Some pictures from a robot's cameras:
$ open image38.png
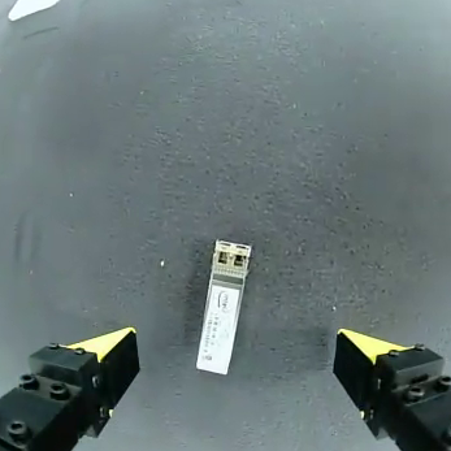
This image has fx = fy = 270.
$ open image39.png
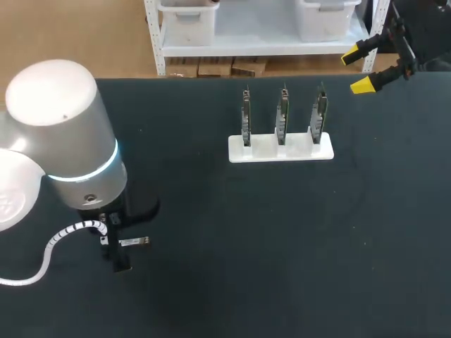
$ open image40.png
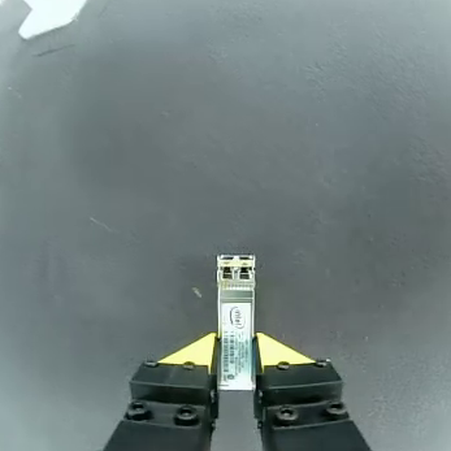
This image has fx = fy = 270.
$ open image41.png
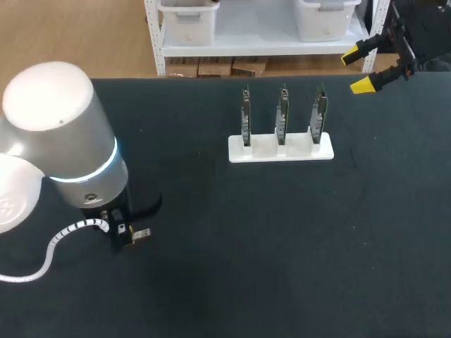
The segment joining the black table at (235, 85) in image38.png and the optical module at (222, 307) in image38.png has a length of 98 mm.
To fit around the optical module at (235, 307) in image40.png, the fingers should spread 14 mm.
